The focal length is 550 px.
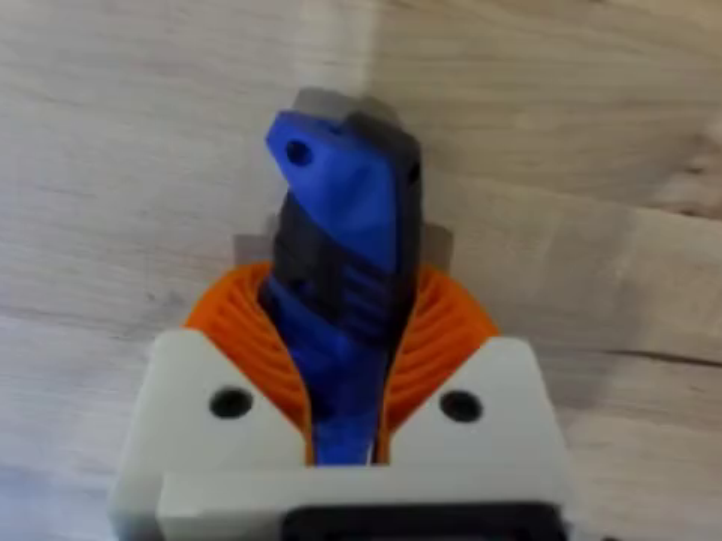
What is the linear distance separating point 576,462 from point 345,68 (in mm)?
201

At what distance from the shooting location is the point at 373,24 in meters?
0.163

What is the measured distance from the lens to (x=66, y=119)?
174 mm

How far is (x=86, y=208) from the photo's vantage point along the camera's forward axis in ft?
0.623

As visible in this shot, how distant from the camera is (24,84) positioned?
0.168 m

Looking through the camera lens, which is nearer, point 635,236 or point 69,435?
point 635,236

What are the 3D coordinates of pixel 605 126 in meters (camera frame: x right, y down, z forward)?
(0.078, -0.046, 0.179)

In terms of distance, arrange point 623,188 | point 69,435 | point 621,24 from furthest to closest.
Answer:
1. point 69,435
2. point 623,188
3. point 621,24

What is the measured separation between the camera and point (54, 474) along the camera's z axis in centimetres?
25.9

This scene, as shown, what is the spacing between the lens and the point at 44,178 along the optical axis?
184 millimetres

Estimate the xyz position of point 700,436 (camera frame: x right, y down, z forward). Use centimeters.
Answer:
(14.7, 7.2, 24.9)

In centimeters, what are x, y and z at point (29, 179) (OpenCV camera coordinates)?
(-11.5, -3.2, 18.4)

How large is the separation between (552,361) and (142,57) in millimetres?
187

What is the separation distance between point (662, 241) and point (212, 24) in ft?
0.551

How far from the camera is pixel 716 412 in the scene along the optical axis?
0.793 ft

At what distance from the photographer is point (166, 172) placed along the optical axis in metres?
0.184

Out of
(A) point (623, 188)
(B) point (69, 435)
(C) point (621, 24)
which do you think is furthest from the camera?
(B) point (69, 435)

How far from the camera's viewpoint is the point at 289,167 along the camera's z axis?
0.529 feet

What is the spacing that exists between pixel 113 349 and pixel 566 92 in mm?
193

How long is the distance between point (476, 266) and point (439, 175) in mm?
39

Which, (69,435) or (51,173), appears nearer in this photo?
(51,173)

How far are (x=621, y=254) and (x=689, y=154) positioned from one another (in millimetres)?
39

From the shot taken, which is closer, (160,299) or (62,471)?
(160,299)
